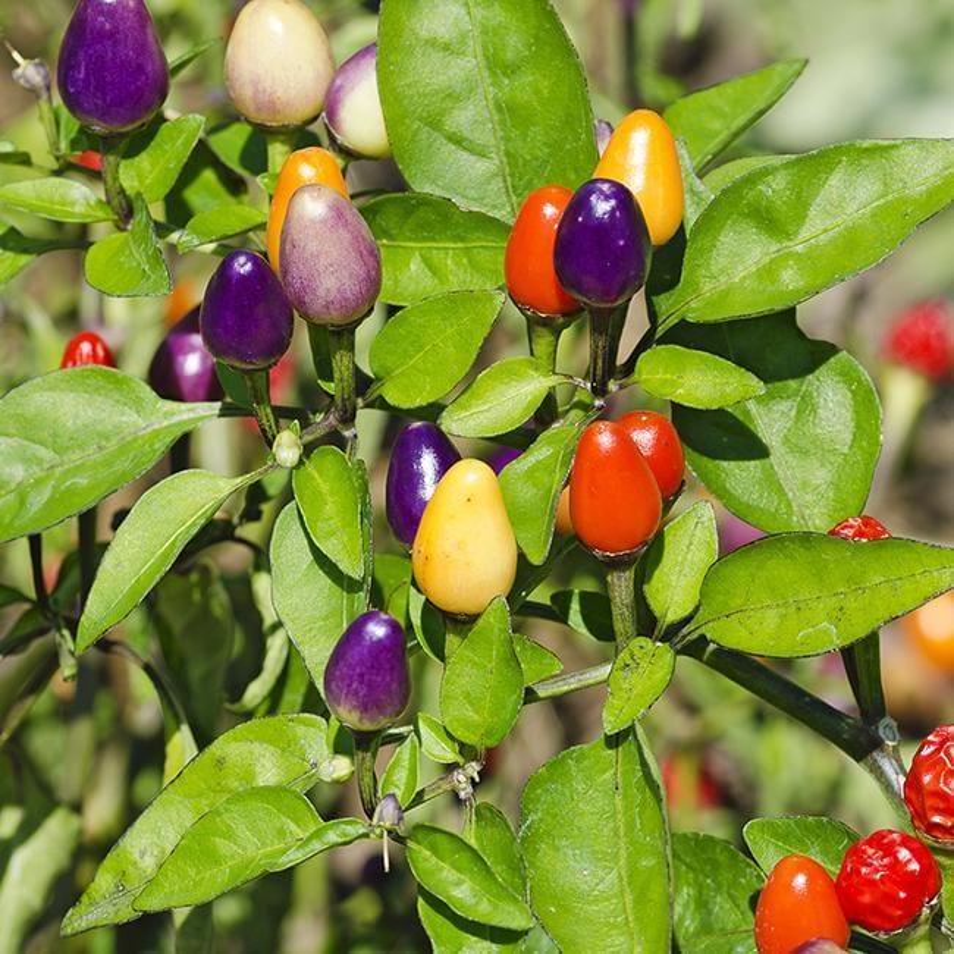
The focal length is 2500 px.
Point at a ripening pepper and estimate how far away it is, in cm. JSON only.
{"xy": [465, 542], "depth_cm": 38.7}
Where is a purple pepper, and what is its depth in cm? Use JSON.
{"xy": [328, 259], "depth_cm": 39.2}
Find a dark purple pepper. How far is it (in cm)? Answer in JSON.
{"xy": [602, 244], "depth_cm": 38.6}
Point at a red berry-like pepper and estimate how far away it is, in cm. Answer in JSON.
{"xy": [612, 492], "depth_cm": 38.8}
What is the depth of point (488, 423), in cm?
40.9
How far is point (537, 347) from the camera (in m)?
0.422
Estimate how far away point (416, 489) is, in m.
0.403
